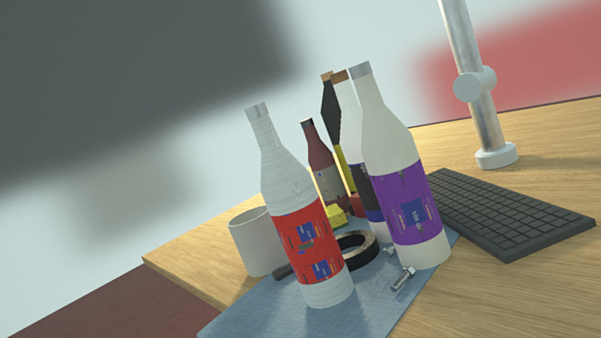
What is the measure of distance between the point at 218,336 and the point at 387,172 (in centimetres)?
35.5

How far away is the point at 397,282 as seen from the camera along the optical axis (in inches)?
22.34

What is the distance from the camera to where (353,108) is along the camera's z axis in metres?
0.693

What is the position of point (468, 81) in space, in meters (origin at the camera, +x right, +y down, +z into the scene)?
(0.335, -0.175, 0.836)

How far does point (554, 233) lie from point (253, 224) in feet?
1.554

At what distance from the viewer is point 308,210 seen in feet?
1.879

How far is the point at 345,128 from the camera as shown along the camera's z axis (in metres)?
0.697

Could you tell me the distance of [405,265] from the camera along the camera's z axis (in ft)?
2.022

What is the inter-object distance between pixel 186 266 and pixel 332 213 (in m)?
0.408

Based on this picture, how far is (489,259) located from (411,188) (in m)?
0.141

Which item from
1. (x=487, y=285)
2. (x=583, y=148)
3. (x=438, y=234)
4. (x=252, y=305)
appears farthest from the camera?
(x=583, y=148)

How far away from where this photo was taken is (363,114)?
1.917ft

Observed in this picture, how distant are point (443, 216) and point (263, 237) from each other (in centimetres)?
32.3

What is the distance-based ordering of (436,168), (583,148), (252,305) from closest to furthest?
(252,305) < (583,148) < (436,168)

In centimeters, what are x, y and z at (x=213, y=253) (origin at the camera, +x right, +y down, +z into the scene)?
(-21.8, 21.1, 104.9)

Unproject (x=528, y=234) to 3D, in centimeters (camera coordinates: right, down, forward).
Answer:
(30.2, 8.7, 55.5)

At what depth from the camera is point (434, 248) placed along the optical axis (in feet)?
1.936

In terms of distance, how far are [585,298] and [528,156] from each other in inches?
19.70

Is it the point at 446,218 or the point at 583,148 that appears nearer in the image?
the point at 446,218

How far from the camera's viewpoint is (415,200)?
0.575 metres

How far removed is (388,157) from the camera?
1.851 ft

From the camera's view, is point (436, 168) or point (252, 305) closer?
point (252, 305)

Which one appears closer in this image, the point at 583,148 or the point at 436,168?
the point at 583,148
